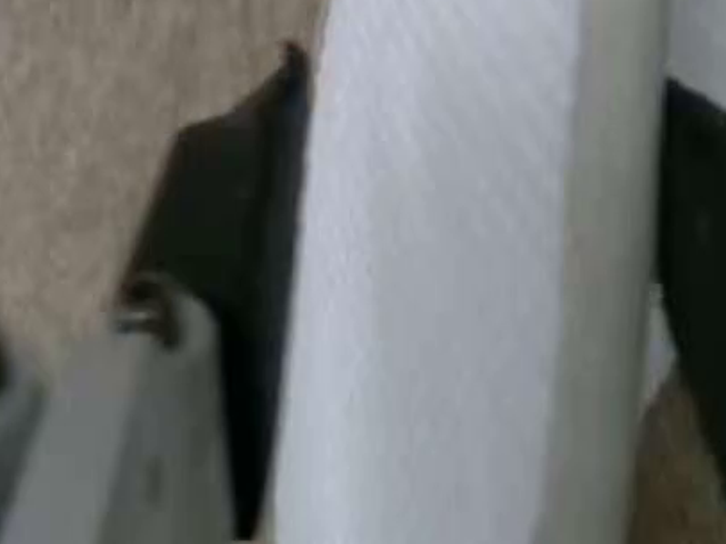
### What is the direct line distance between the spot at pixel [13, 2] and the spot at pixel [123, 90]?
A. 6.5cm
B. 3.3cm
A

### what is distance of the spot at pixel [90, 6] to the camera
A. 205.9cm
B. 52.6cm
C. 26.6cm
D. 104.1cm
C

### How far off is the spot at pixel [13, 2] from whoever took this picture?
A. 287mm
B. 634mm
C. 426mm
A

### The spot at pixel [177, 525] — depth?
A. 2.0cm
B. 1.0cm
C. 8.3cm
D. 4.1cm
C

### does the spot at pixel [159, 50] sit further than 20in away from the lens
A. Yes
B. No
B

